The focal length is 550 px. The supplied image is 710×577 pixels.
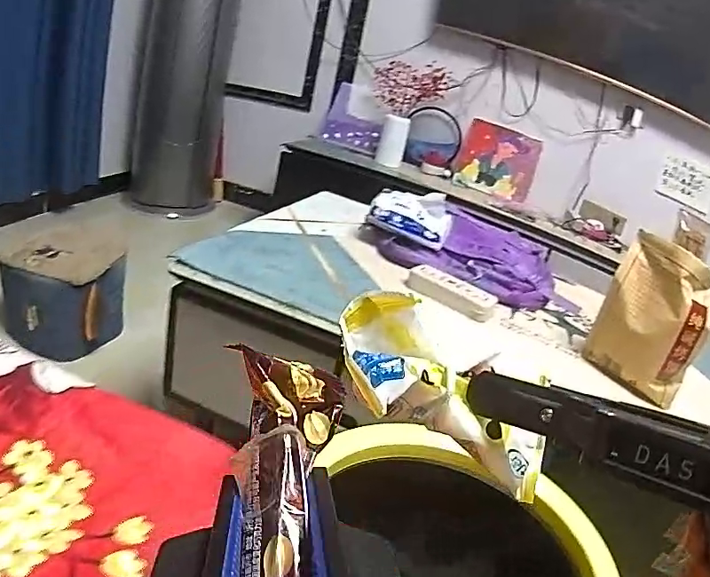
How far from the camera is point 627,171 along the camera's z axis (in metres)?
1.928

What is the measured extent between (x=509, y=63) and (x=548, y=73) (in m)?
0.153

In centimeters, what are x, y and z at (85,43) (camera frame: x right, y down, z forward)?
(-98.5, -98.9, 178.6)

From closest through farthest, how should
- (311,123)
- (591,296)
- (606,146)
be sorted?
(591,296)
(606,146)
(311,123)

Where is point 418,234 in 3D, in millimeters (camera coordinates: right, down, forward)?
(126, -106, 1071)

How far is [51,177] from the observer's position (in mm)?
1938

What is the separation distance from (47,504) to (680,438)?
0.255 meters

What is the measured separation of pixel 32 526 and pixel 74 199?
2.268m

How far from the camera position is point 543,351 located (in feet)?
2.878

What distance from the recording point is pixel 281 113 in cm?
236.3

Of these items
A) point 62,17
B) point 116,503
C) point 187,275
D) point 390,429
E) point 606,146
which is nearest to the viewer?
point 116,503

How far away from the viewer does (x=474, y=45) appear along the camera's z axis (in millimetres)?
1997

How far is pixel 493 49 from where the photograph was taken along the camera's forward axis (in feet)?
6.484

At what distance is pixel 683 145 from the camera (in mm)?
1811

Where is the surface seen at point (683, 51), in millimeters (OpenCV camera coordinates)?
(1274, -932, 1664)

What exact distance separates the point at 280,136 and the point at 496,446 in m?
2.346

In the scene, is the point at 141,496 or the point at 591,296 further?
the point at 591,296

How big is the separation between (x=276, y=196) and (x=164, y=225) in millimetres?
498

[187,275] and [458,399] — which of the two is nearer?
[458,399]

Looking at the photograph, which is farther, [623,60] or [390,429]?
[623,60]

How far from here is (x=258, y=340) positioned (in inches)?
32.55

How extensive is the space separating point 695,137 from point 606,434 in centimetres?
216.3

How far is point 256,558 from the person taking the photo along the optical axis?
94 mm
